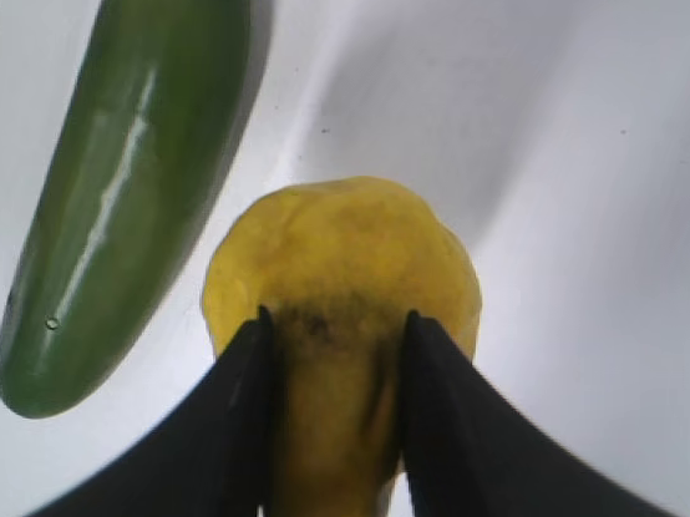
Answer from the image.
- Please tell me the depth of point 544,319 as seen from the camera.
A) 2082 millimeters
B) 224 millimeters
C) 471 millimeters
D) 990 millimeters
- B)
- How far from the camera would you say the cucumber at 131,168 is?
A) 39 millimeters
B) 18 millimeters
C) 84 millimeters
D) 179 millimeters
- D)
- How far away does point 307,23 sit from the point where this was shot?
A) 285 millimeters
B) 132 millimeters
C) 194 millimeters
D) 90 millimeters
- C)
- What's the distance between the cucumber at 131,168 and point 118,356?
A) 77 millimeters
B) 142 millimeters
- A)
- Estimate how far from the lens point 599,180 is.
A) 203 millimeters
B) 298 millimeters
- A)
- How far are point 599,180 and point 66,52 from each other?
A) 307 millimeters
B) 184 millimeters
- B)
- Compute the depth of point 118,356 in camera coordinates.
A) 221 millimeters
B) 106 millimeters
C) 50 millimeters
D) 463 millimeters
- A)
